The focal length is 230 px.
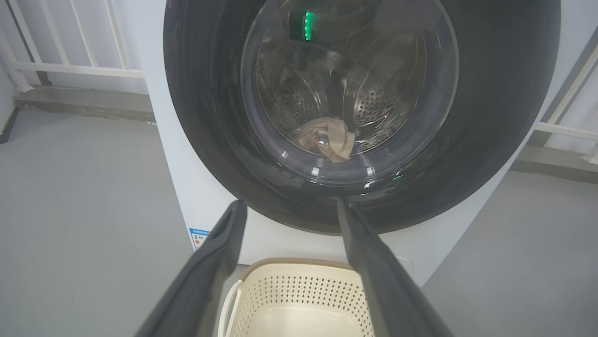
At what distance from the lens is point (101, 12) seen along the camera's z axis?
36.57 inches

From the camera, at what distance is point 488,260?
63.6cm

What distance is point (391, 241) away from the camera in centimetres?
47.5

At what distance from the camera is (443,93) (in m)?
0.313

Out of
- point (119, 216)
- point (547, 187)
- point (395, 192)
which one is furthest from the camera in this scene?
point (547, 187)

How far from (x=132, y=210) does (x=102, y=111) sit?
0.751 metres

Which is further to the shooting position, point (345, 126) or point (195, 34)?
point (345, 126)

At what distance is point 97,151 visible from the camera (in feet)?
3.060

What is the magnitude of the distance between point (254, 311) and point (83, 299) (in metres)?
0.387

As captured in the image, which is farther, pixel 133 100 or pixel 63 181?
pixel 133 100

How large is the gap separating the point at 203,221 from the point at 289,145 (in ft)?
0.821

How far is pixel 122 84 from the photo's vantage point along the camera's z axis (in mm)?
1201

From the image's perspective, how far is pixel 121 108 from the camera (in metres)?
1.108

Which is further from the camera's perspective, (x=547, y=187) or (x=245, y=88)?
(x=547, y=187)

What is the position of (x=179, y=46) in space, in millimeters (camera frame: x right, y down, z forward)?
(-142, -139, 267)

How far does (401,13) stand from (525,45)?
0.472ft

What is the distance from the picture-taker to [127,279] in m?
0.532

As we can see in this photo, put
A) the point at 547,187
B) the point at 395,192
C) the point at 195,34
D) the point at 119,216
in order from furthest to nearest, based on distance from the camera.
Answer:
the point at 547,187, the point at 119,216, the point at 395,192, the point at 195,34

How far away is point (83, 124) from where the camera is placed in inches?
43.85

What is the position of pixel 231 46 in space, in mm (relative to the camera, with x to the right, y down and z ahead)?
(-88, -151, 294)

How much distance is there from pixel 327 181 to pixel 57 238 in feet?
2.535

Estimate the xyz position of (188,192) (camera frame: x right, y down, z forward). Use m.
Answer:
(-0.216, 0.058, 0.442)

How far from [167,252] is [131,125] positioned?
33.90 inches
